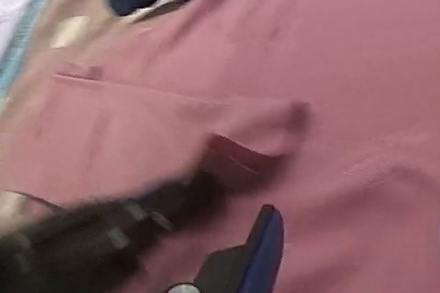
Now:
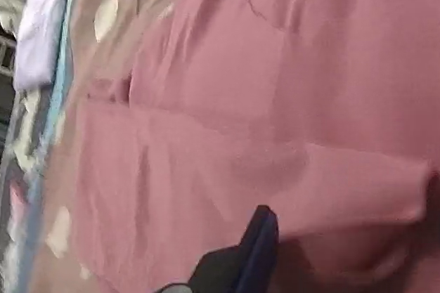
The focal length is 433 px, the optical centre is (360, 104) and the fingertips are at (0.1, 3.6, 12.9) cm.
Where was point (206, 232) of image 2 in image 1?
[150, 159]
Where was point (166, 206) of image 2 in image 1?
[120, 140]
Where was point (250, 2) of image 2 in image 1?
[219, 30]
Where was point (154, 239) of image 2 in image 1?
[100, 164]
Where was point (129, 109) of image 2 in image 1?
[100, 84]
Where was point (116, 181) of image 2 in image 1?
[71, 132]
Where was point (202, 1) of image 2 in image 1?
[182, 24]
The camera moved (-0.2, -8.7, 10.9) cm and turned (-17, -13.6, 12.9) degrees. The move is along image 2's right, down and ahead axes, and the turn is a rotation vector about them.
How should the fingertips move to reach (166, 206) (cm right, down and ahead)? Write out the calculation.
In image 1: (120, 140)
Lens distortion: large, but it mostly cancels out here
Corrected for the turn = (120, 140) rotated by (17, 13.6, -12.9) degrees = (239, 51)
Shift in y = 51 - 206 = -155 px
Pixels from centre = 51 - 104 = -53 px
Depth = (focal length · move down - pixels from centre · move ahead) / shift = (433 · (-8.7) - (-53) · 10.9) / (-155) = (-3767.1 - (-577.7)) / (-155) = -3189.4 / (-155) = 20.6 cm
Right of the camera ≈ -10.1 cm
Down from the camera ≈ 5.3 cm
From the fingertips = (right, down, depth) - fingertips = (-10.1, 5.3, 20.6) - (0.1, 3.6, 12.9) = (-10.2, 1.7, 7.7) cm
If I closed now, would that point be between the fingertips? no
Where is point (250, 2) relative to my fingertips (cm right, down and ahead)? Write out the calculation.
In image 1: (219, 30)
Lens distortion: small
Corrected for the turn = (219, 30) rotated by (17, 13.6, -12.9) degrees = (291, -80)
Shift in y = -80 - 2 = -82 px
Pixels from centre = -80 - 104 = -184 px
Depth = (focal length · move down - pixels from centre · move ahead) / shift = (433 · (-8.7) - (-184) · 10.9) / (-82) = (-3767.1 - (-2005.6)) / (-82) = -1761.5 / (-82) = 21.5 cm
Right of the camera ≈ -5.7 cm
Down from the camera ≈ -5.3 cm
From the fingertips = (right, down, depth) - fingertips = (-5.7, -5.3, 21.5) - (0.1, 3.6, 12.9) = (-5.8, -8.9, 8.6) cm
If I closed now, would that point be between the fingertips? no
